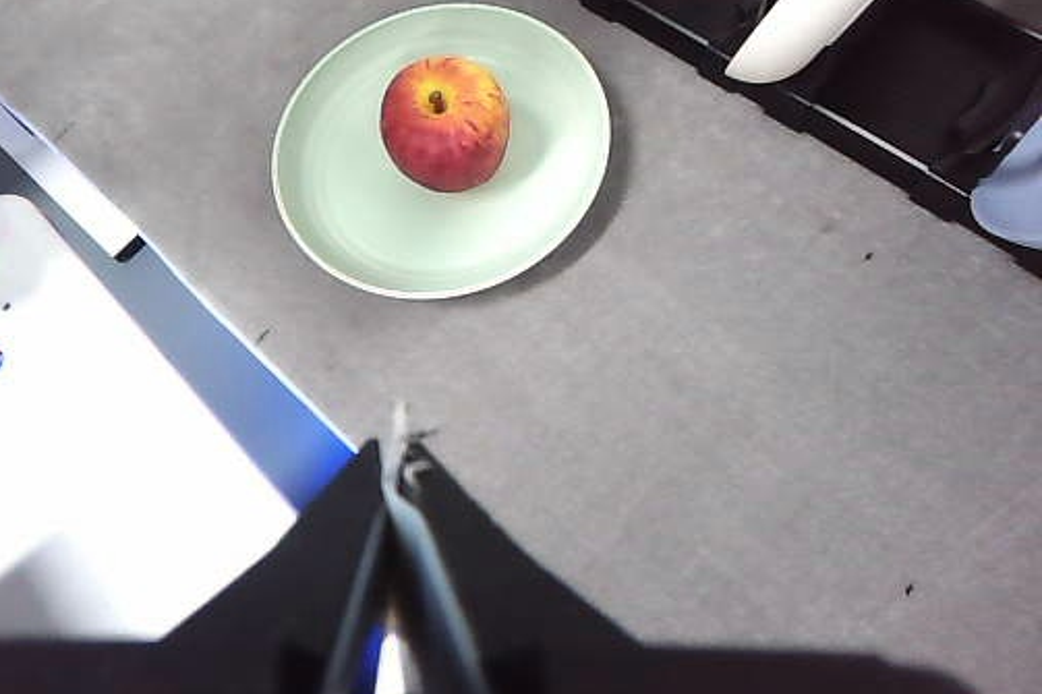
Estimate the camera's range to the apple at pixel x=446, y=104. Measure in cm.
approx. 50.6cm
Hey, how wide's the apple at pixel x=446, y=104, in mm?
approx. 69mm
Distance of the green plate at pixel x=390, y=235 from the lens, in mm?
approx. 549mm
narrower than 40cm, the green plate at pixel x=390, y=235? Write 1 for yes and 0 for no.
1
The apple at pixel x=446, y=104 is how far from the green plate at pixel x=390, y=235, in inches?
approx. 3.4in
